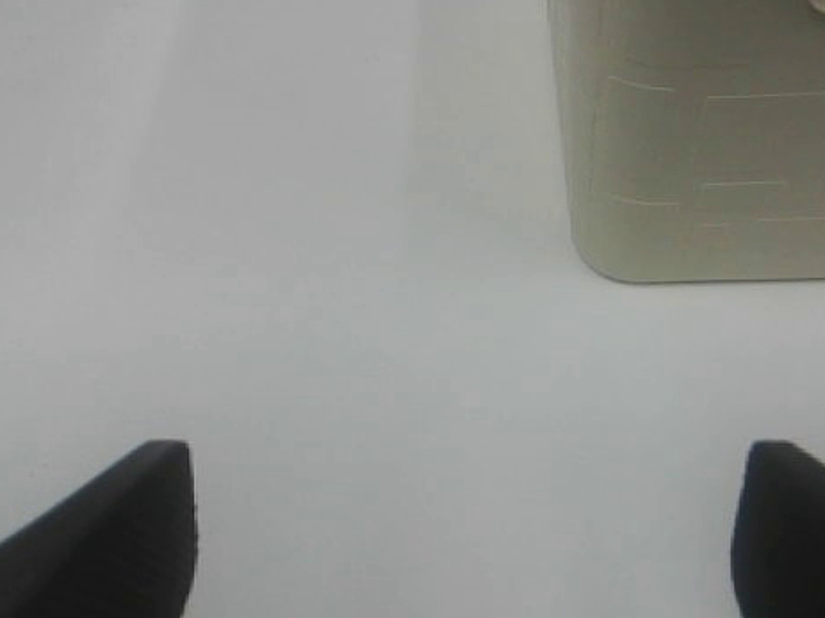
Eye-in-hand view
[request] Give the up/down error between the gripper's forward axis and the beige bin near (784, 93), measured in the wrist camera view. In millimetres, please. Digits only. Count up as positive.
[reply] 21
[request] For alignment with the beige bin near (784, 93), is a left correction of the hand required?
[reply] No
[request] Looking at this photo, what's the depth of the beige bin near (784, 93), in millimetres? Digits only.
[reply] 308
